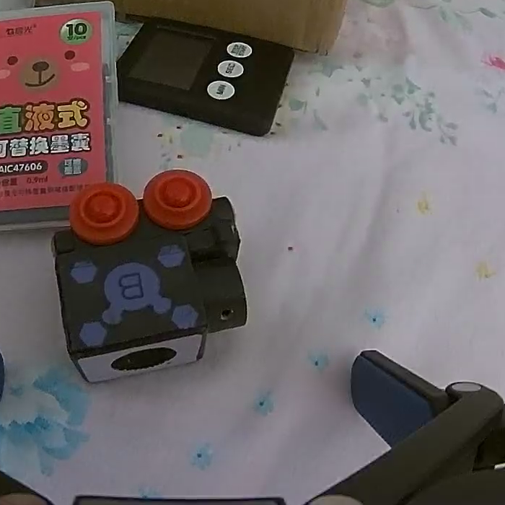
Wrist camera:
Does the black toy cube near <146, 275> fit in 100 mm of space side to side? Write 1 for yes and 0 for no. Answer: 1
Can you tell me whether the black toy cube near <146, 275> or the black timer near <226, 79> is closer to the camera? Answer: That would be the black toy cube.
